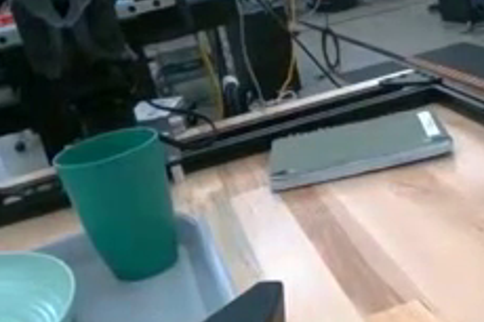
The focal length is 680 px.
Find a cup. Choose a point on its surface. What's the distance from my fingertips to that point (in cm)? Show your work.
Where the fingertips would meet: at (406, 310), depth ≈ 10.9 cm
Cup: at (110, 167), depth ≈ 48.9 cm
Ahead = object depth − fingertip depth = 48.9 − 10.9 = 38.0 cm
Right of the fingertips ≈ -17.6 cm
Down from the fingertips ≈ -3.8 cm
Total distance = √(ahead² + right² + down²) = √(38.0² + (-17.6)² + (-3.8)²) = 42.0 cm
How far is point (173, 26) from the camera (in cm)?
58.8
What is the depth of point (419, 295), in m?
0.44
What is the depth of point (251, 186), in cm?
68.4
